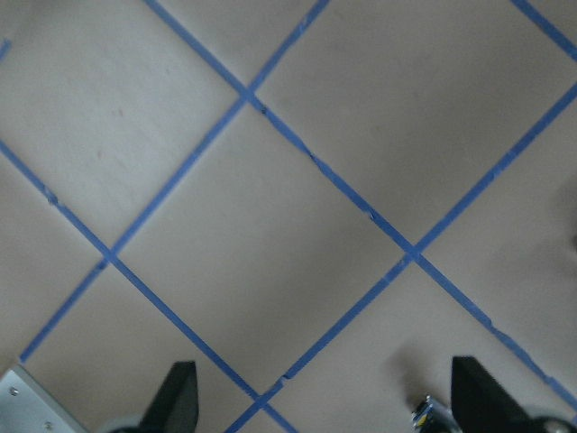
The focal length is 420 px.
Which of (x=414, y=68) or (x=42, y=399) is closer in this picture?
(x=414, y=68)

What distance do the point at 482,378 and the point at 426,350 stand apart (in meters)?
0.339

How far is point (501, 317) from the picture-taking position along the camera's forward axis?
0.427 metres

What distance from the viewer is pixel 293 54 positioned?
1.417ft

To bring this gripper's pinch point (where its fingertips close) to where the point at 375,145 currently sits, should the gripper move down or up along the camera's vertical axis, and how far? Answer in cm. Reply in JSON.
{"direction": "up", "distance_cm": 13.0}

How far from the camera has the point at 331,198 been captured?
1.446ft

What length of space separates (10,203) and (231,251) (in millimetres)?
276

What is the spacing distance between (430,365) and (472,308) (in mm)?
76

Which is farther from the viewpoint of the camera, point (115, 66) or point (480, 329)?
point (115, 66)

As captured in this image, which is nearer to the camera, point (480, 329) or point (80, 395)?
point (480, 329)

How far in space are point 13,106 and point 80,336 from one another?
0.917 feet

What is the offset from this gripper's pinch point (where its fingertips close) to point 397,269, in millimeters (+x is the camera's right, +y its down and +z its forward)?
(100, -3, 277)

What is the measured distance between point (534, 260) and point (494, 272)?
1.55 inches

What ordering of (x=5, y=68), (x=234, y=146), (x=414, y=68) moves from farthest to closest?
(x=5, y=68) > (x=234, y=146) > (x=414, y=68)

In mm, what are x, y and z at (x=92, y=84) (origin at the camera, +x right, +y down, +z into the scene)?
(-221, -148, 467)

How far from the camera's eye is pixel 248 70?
440 mm

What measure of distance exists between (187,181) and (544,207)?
36.6cm

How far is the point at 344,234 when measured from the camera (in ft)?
1.450

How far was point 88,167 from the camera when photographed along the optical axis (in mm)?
477

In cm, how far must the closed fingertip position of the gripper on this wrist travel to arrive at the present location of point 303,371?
32.4

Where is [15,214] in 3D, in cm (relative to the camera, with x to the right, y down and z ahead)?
(-32.7, -0.3, 49.7)

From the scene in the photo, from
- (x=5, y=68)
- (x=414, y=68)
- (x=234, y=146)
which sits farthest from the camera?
(x=5, y=68)

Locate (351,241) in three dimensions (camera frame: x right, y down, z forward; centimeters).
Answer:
(6.4, 2.6, 44.2)

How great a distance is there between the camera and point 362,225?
43.9cm

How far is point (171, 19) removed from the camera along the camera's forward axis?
1.466ft

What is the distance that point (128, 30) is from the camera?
0.455 m

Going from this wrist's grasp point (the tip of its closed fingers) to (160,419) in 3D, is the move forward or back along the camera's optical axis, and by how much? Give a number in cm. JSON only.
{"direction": "back", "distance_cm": 4.9}
